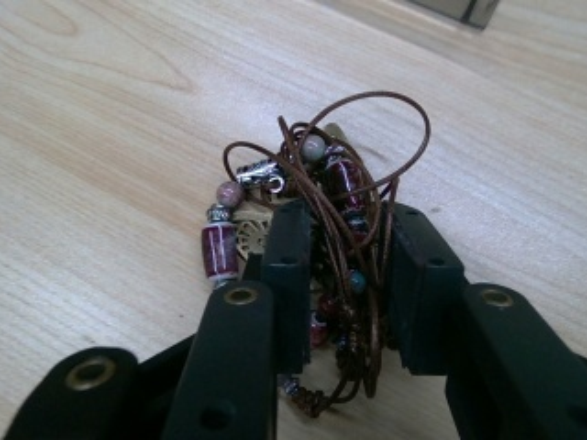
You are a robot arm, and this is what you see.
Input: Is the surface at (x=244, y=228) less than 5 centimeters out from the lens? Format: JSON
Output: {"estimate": false}
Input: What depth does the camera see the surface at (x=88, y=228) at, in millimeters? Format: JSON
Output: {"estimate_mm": 120}
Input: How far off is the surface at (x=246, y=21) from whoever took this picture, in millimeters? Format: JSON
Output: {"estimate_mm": 136}
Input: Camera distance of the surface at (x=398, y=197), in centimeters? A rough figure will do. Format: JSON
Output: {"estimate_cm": 12}
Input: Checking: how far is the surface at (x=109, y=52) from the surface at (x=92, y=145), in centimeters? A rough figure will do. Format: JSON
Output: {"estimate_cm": 3}
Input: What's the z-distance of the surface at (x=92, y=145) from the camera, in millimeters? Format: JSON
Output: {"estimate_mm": 127}
